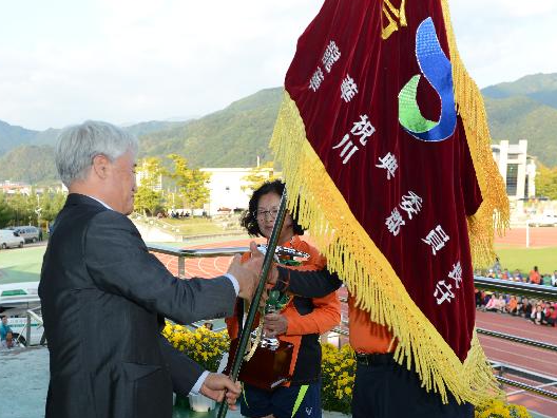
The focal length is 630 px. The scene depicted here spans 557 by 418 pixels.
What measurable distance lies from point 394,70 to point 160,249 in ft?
10.4

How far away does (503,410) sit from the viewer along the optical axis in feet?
9.07

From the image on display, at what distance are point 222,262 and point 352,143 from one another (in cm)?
3812

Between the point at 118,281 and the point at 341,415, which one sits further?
the point at 341,415

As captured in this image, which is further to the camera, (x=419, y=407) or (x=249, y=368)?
(x=249, y=368)

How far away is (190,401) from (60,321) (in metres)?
3.08

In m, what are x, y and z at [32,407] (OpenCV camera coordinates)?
(-1.87, 1.51, 4.67)

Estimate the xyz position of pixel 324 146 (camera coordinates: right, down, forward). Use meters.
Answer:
(0.12, -0.17, 1.71)

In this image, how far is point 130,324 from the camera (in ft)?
5.29

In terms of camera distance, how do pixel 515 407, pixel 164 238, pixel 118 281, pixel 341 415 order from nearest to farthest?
pixel 118 281 → pixel 515 407 → pixel 341 415 → pixel 164 238

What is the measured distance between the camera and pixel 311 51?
184 centimetres

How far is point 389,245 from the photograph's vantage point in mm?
1694

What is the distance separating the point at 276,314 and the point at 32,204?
257ft

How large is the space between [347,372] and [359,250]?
2.24 m

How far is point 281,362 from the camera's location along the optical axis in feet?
8.01

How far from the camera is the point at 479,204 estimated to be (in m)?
1.93

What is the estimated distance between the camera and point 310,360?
102 inches

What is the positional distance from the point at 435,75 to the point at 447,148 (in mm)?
200

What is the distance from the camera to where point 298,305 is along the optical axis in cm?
253

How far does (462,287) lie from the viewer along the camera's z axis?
1.75 meters

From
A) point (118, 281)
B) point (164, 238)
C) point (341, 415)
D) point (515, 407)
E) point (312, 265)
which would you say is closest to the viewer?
point (118, 281)

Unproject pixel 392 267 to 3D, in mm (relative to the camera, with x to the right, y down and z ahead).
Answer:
(308, 158, 1694)

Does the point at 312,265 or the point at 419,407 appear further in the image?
the point at 312,265
